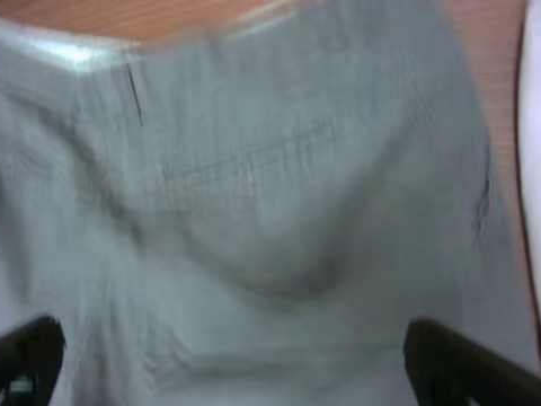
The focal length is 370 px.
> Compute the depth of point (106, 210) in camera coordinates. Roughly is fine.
307 millimeters.
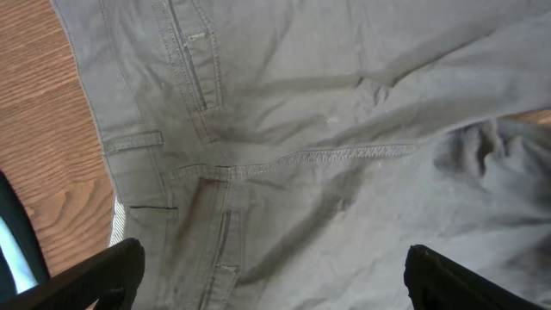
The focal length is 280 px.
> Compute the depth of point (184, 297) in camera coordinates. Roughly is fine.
289 millimeters.
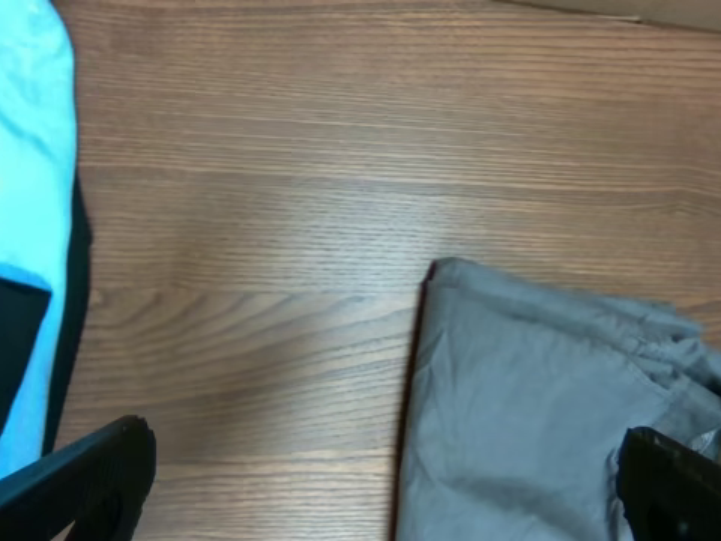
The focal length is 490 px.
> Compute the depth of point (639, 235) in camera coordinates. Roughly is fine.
428 millimeters.
